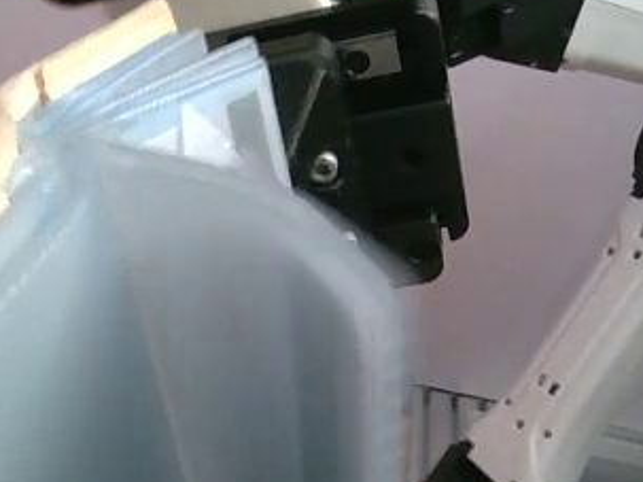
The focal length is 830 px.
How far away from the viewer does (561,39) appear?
1.024 ft

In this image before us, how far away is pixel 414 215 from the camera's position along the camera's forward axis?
0.210 metres

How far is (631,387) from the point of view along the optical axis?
0.474m

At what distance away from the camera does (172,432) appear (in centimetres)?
10.0

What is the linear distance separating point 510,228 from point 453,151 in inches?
23.08

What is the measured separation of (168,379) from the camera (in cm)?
9.7

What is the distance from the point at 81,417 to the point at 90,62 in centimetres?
5.9

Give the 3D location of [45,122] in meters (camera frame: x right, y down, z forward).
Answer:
(-0.033, -0.014, 0.101)

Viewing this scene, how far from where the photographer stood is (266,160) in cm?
14.7

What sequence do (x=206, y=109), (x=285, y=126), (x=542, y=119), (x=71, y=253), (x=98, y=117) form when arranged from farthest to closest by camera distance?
(x=542, y=119) → (x=285, y=126) → (x=206, y=109) → (x=98, y=117) → (x=71, y=253)

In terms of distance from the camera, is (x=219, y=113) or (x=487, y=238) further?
(x=487, y=238)

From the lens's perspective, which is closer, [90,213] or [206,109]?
[90,213]

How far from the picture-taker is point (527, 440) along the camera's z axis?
47.9 centimetres

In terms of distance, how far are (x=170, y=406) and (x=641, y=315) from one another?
0.410 m

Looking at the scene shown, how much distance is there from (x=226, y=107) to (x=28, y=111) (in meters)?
0.038

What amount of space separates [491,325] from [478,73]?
24.7 centimetres

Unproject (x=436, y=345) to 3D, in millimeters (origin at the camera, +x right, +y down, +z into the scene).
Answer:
(116, 106, 833)

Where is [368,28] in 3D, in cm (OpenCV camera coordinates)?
(1.1, -4.8, 19.5)

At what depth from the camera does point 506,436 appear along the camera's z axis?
19.27 inches

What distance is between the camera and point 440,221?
0.215 metres

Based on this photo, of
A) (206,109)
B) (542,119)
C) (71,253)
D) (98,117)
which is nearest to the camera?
(71,253)

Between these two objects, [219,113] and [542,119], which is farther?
[542,119]

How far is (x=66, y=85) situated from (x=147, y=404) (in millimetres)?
45
